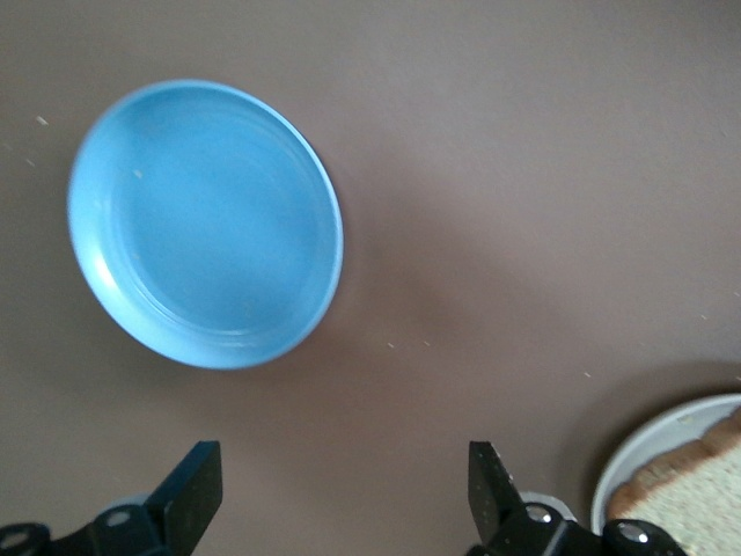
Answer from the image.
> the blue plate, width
about 20.0 cm
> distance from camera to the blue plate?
about 32.7 cm
